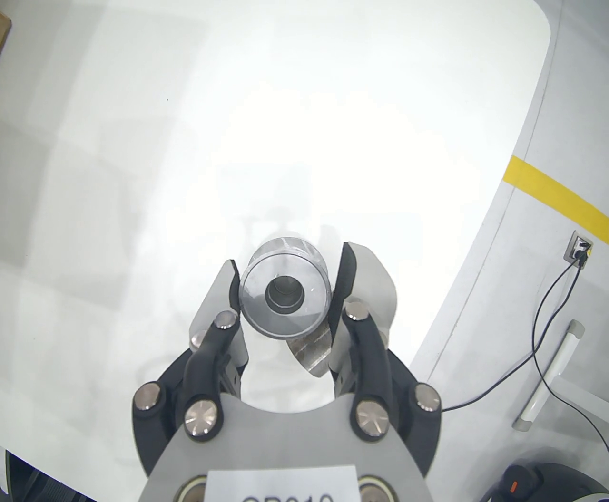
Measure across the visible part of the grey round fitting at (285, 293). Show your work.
Actual size ~ 5.2 cm
Edge pixels: (275, 238), (293, 338)
Apparent size = sqrt((293 - 275)**2 + (338 - 238)**2) = 102 px
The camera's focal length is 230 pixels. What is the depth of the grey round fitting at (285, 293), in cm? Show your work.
Depth = focal length * actual size / apparent size = 230 * 5.2 / 102 = 11.7 cm
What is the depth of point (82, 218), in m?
0.175
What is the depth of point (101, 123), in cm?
16.6
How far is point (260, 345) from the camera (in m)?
0.183
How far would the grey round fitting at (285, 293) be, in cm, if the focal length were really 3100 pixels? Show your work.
Depth = focal length * actual size / apparent size = 3100 * 5.2 / 102 = 158.0 cm
